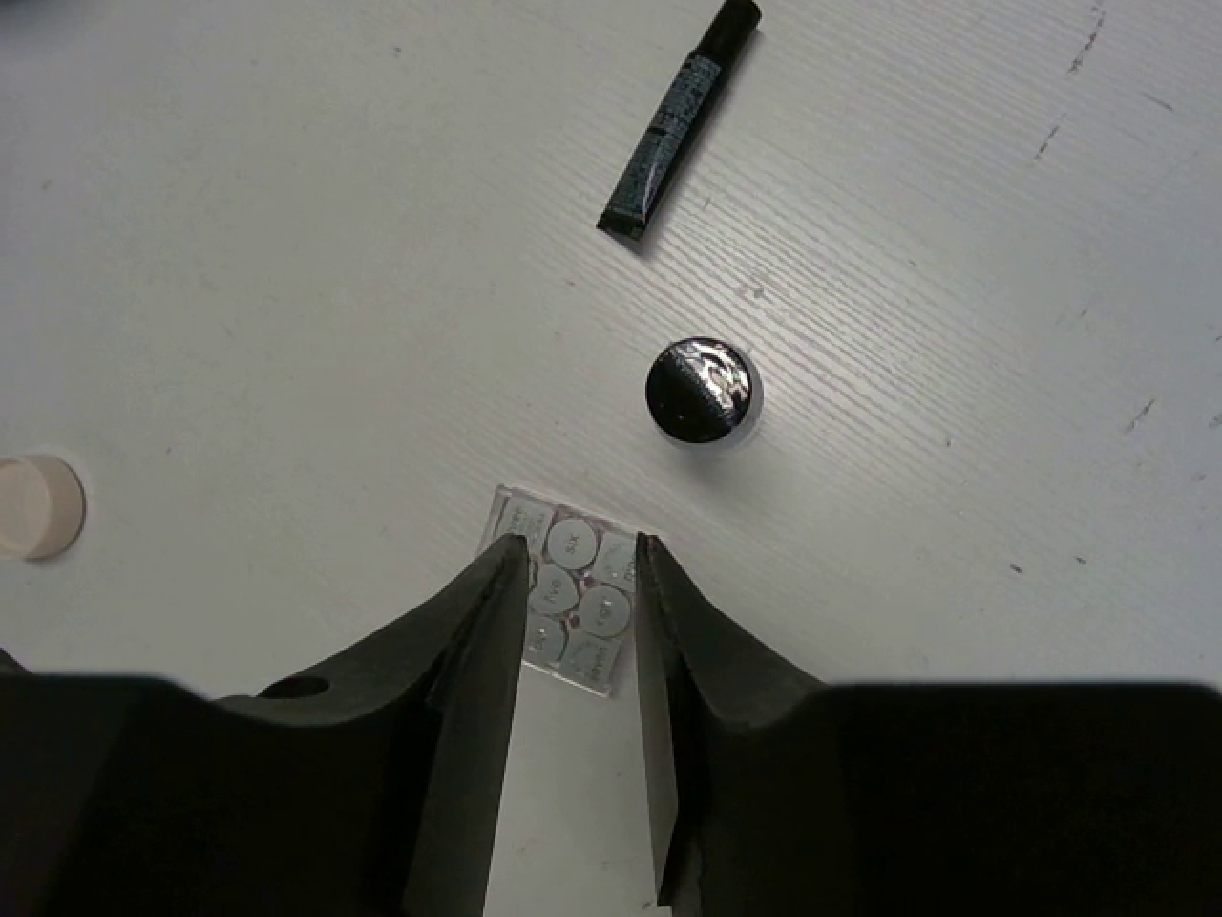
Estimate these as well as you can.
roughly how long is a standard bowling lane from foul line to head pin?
It's 60 feet, about 18.3 m.
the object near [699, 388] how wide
0.031 m or so.
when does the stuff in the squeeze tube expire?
Can't tell from the photo.
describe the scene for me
A gripper with two dark fingers is over a white, lightly scuffed tabletop, with a clear case of labelled grey sections by its fingertips. A round object with a shiny black top and a black squeeze tube lie further up, and a pale pink round cap-like piece is at the left edge.
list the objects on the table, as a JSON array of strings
["black tube", "round black-topped object", "clear case with grey labelled sections", "pale pink round cap-like object"]
